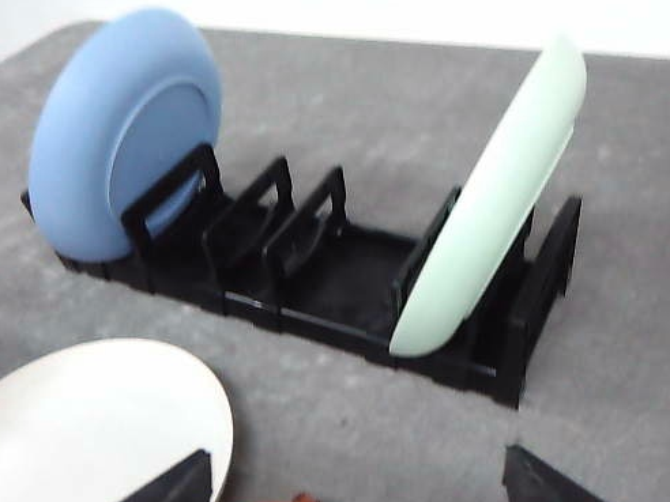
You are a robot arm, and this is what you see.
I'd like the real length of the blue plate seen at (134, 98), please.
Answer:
18.0 centimeters, roughly.
